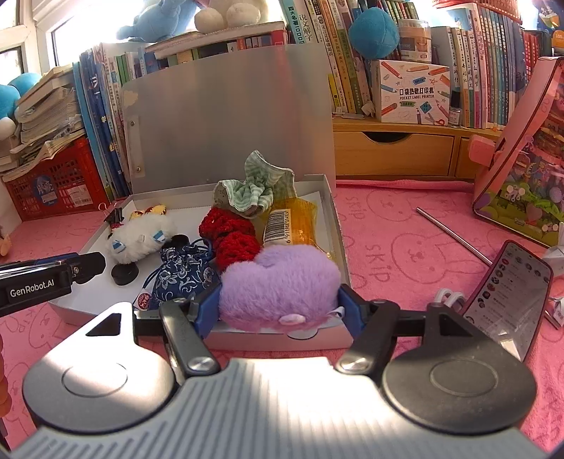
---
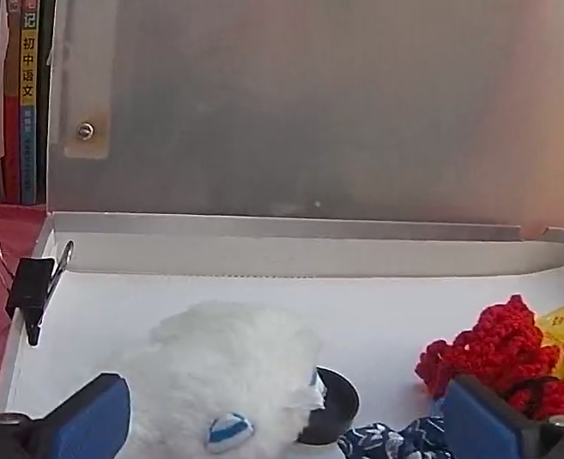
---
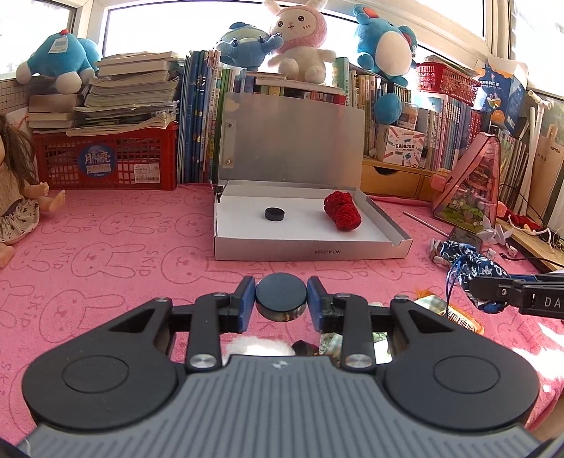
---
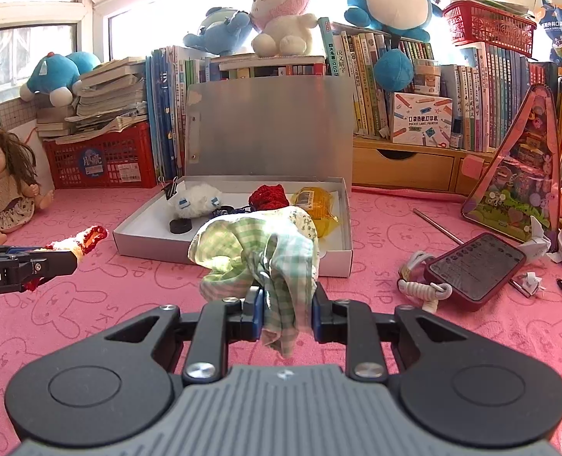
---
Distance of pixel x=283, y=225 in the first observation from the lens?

Roughly 22.9 centimeters.

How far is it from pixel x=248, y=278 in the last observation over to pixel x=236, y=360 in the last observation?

approx 11.7 centimeters

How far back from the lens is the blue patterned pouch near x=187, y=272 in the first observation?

Somewhere near 21.7 centimeters.

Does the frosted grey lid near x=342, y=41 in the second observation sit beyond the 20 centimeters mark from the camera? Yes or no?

Yes.

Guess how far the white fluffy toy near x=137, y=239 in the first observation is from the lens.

Looks like 24.8 centimeters.

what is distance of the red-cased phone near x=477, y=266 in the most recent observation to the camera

Depth: 26.8 centimeters.

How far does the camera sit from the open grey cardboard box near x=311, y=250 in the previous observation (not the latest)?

The camera is 34.6 centimeters from the open grey cardboard box near x=311, y=250 in the previous observation (not the latest).

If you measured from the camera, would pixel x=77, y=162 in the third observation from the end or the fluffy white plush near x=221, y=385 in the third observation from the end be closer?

That would be the fluffy white plush near x=221, y=385 in the third observation from the end.

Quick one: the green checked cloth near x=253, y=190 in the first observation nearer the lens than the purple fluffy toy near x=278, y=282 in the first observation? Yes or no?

No.

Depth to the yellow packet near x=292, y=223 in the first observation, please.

Depth: 23.0 centimeters.

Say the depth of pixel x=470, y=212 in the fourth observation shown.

I'd say 39.2 centimeters.

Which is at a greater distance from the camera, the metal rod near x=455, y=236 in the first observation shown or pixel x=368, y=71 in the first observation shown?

Pixel x=368, y=71 in the first observation shown, by depth.

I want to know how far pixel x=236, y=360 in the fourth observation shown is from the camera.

Maybe 21.3 centimeters.

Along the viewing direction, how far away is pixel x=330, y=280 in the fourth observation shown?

Maybe 30.1 centimeters.

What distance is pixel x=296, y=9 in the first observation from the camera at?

Roughly 30.0 centimeters from the viewpoint.

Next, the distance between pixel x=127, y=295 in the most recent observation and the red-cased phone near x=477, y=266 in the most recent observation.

The distance is about 39.0 centimeters.

